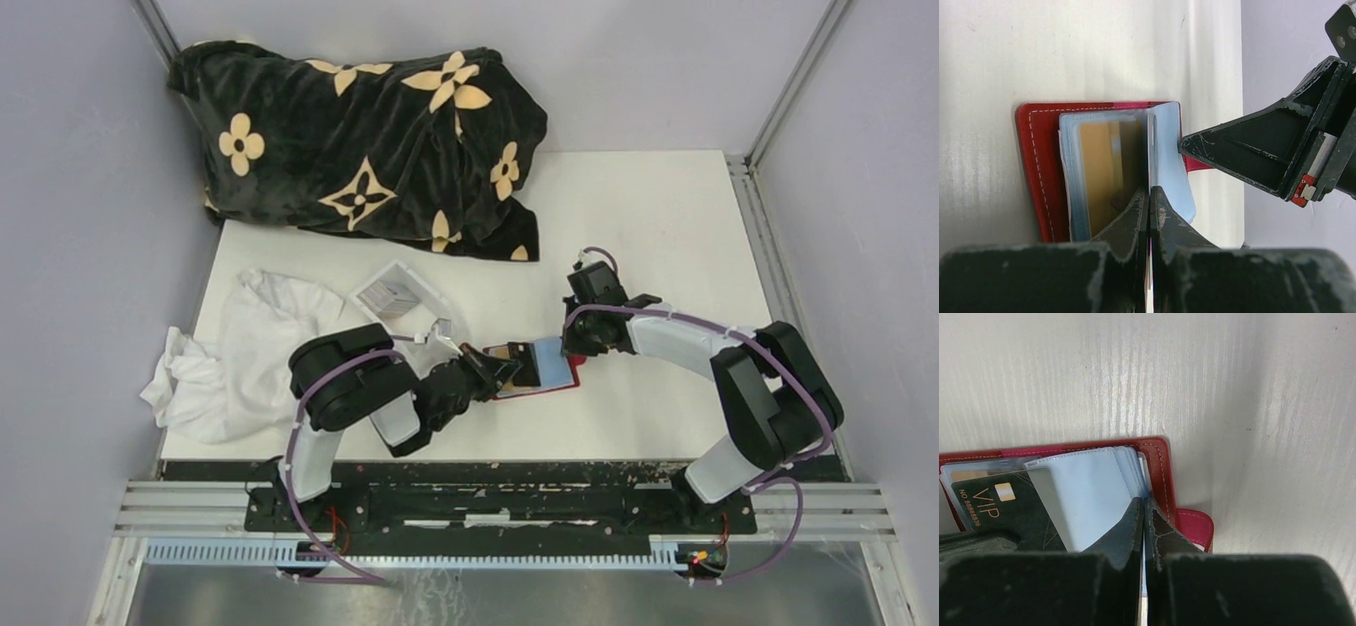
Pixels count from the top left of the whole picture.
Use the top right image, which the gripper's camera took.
Query: From the camera, how far is the small red leather-like folding wallet @ (1034, 163) (centimeters)? Digits only.
Result: 10
Query: What distance separates the small red leather-like folding wallet @ (1034, 163) from the point at (1232, 149) (centimeters)? Digits only.
Result: 14
Query: please estimate depth for the point at (1050, 159)
Use centimeters. Digits only.
Result: 11
Query: Estimate the camera's range to the point at (1242, 226). Use centimeters. Digits only.
Result: 55
Query: If I'm looking through this camera, how far away is the point at (1025, 182) (centimeters)? Digits only.
Result: 10
Query: How far is the point at (948, 241) from where the picture was taken (centimeters)? Digits only.
Result: 8
Query: Tell me if the point at (1232, 149) is beyond 30cm from the camera.
Result: no
